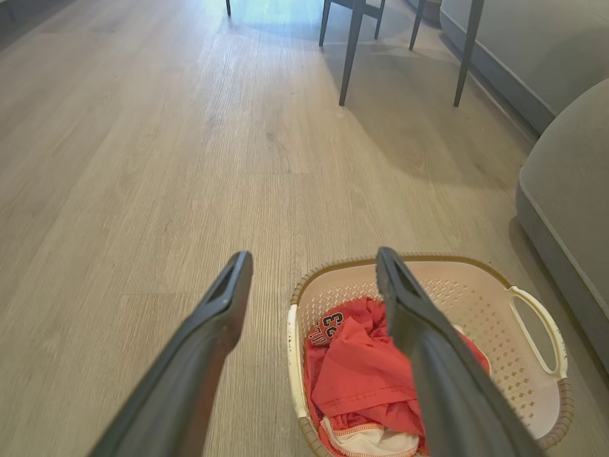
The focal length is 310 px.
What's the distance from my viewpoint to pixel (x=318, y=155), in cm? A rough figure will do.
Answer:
80 cm
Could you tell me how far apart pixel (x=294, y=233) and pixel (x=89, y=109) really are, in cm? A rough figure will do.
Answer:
75 cm
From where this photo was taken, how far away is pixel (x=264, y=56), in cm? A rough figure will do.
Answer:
116 cm
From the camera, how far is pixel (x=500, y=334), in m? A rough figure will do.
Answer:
0.41 m
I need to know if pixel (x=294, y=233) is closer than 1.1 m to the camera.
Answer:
Yes
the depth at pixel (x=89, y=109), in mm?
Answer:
907 mm
